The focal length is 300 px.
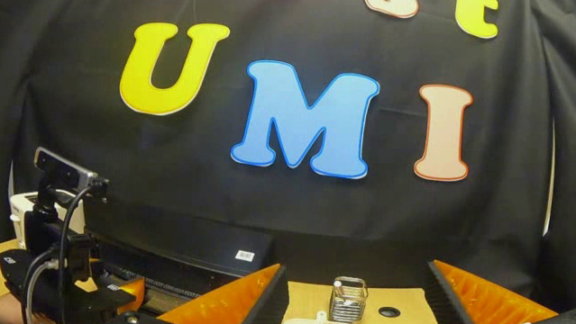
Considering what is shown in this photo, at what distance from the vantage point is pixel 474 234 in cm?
70.9

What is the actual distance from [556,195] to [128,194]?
1.32 metres

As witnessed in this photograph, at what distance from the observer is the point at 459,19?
750mm

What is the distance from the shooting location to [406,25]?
754 millimetres

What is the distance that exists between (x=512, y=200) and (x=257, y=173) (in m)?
0.76

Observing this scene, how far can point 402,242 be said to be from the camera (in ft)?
2.38

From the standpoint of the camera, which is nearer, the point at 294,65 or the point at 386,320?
the point at 386,320

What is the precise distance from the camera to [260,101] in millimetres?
762

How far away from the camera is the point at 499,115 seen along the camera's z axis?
2.338ft

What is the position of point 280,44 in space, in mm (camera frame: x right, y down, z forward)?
(-34, -377, 769)

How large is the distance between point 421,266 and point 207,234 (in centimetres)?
58.5

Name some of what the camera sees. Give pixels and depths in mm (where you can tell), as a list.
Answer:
- oven (180, 249): 467 mm
- small wire holder (347, 299)
- table (389, 310): 590 mm

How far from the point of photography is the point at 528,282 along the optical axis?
2.052 feet

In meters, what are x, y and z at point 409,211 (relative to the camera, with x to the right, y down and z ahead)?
(0.322, 0.155, 0.724)

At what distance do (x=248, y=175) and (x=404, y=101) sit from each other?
0.48 m

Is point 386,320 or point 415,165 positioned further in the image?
point 415,165

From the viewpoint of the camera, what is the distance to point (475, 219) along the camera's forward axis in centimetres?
71.3
